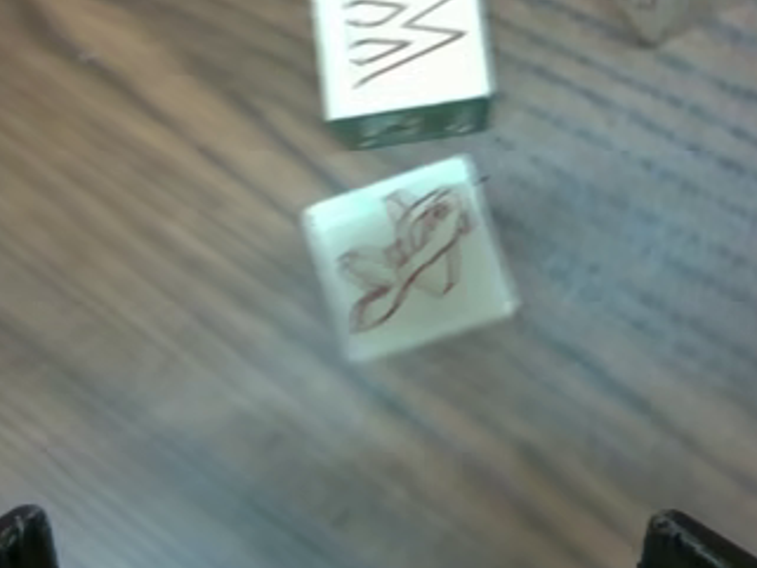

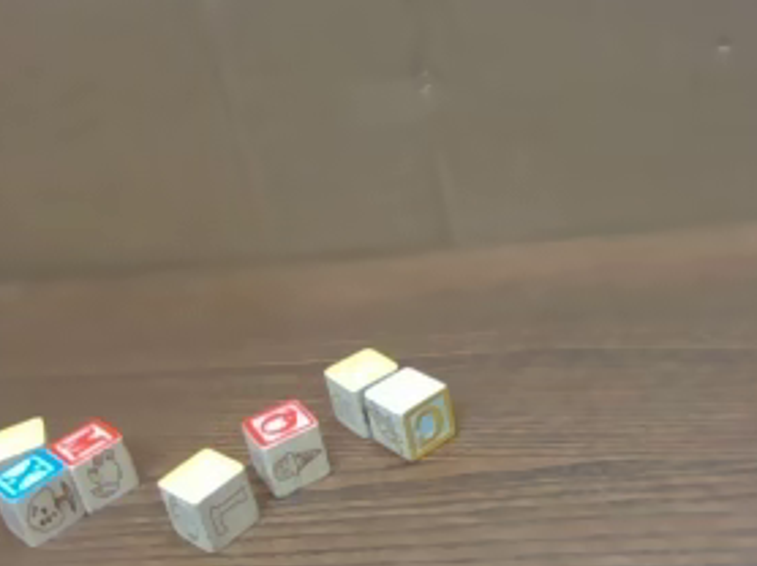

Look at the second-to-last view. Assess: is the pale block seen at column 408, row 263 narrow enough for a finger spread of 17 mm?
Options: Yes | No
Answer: No
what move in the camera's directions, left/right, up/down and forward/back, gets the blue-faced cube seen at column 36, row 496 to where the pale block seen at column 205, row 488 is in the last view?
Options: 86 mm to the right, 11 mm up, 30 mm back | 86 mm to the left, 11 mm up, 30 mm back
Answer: 86 mm to the right, 11 mm up, 30 mm back
